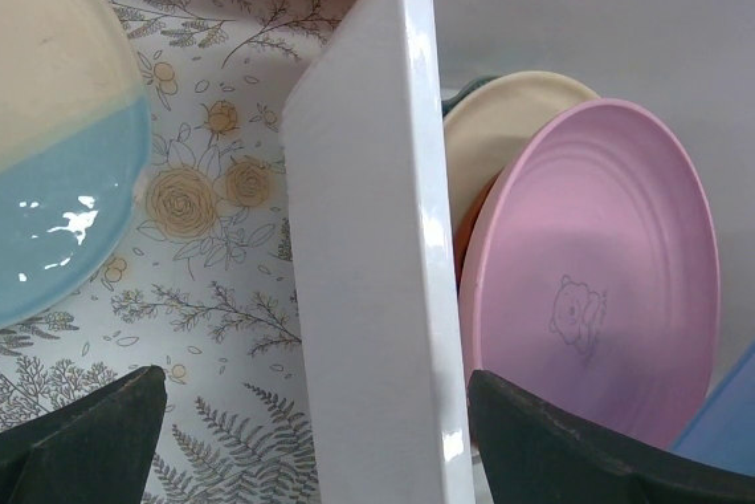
The lateral shift required before the jaws line up with the pink plate at (596, 273) is 138 millimetres right.
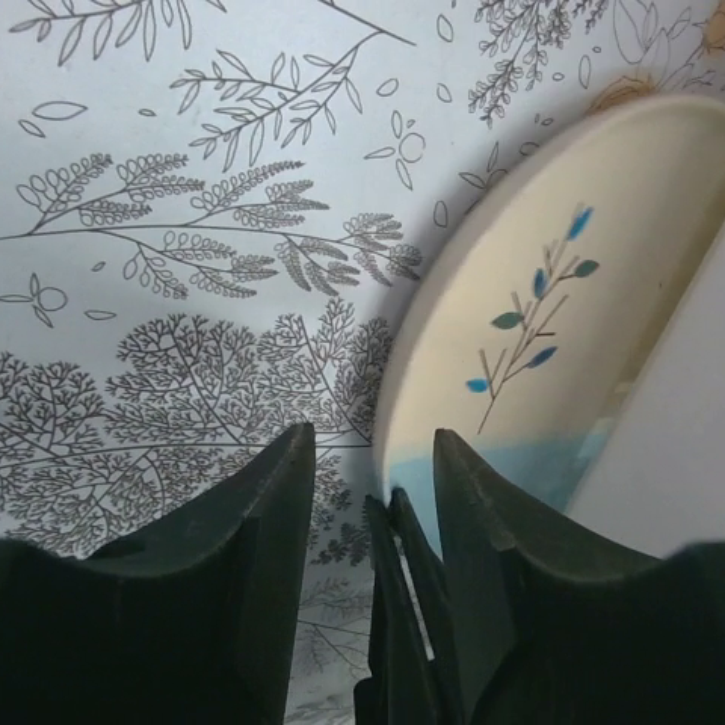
The lateral shift required before the jaws line up with the plate at (571, 289) is 73 millimetres right.
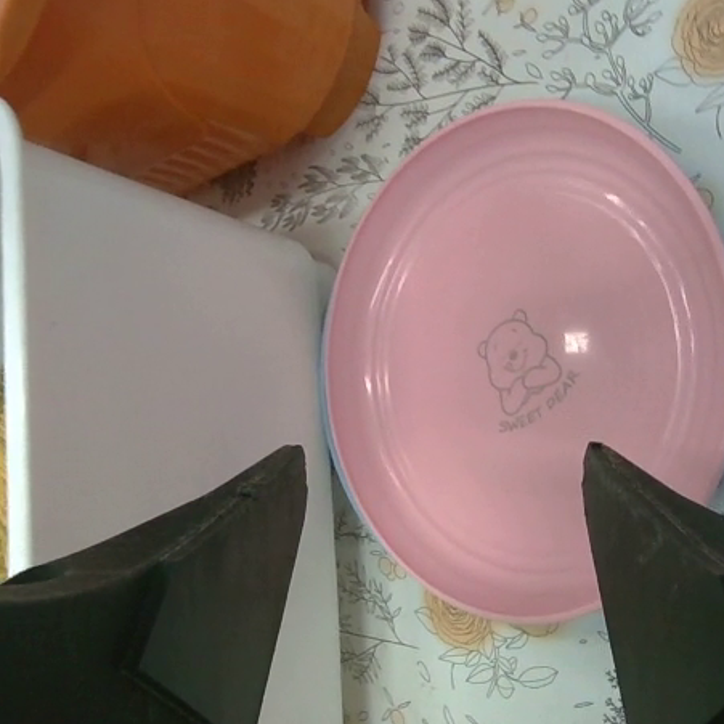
The lateral shift required before the jaws line up with the pink plate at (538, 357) is 37 millimetres right.
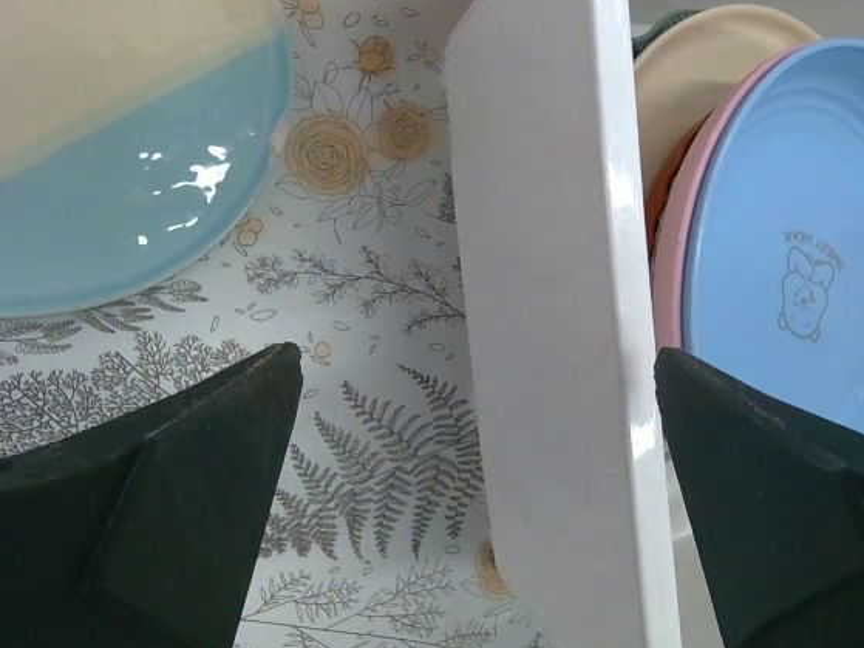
The lateral shift required before the jaws line up with the cream-and-pale-blue plate at (124, 112) is 149 millimetres left.
